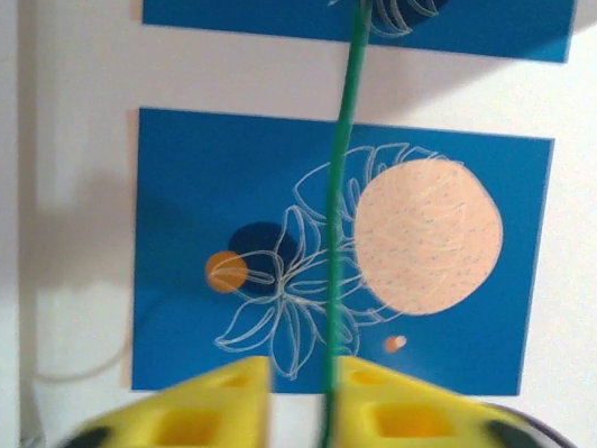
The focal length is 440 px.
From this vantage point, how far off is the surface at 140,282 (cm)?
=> 63.8 cm
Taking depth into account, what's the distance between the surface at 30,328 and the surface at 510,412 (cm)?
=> 76.0 cm
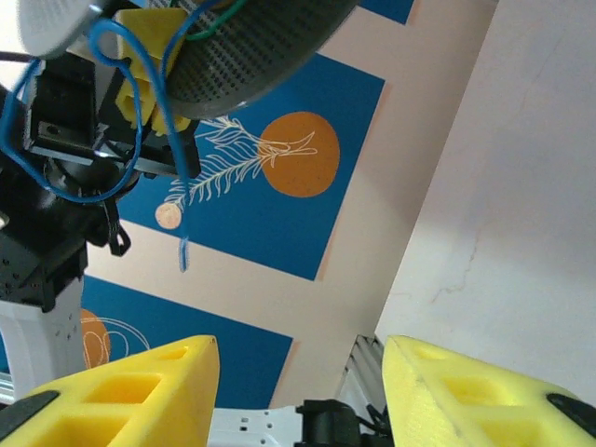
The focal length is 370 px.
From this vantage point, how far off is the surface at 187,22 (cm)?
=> 17.5 cm
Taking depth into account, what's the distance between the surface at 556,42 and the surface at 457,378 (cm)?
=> 53.9 cm
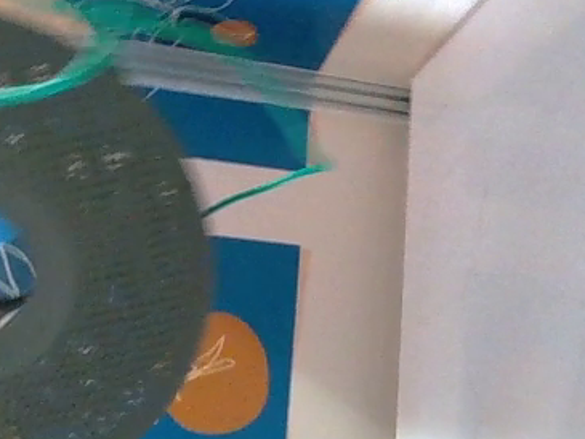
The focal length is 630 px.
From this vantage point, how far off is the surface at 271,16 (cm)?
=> 81.0 cm
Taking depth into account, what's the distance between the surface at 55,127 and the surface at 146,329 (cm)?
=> 8.4 cm
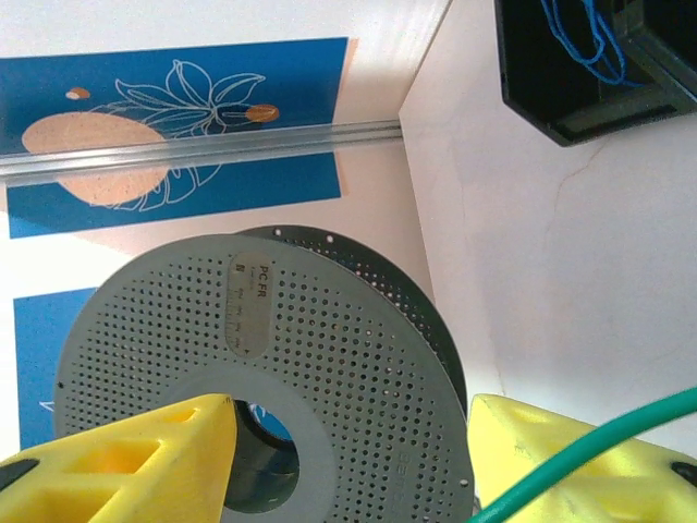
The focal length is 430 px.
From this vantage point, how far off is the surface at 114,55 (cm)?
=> 56.0 cm
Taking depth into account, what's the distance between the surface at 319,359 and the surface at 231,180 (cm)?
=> 73.0 cm
